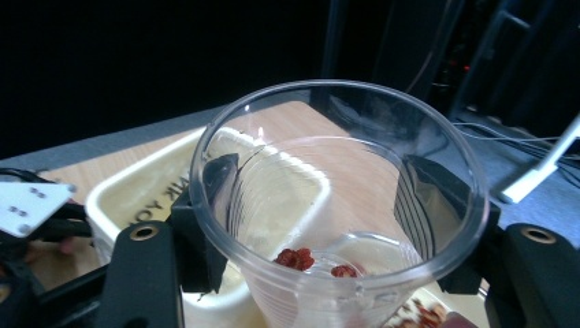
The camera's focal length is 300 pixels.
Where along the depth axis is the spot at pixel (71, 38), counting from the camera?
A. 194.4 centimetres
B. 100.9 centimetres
B.
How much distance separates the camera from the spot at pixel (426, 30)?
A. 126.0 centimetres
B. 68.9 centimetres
A.
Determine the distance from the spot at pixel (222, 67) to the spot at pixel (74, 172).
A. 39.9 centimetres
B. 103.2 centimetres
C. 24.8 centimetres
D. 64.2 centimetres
B.
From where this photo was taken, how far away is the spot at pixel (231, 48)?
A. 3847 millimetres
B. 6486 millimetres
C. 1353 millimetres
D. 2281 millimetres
C.
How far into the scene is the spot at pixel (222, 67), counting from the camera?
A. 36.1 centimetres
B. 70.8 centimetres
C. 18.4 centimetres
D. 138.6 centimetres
D.
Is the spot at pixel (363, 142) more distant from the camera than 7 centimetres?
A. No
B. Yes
B.
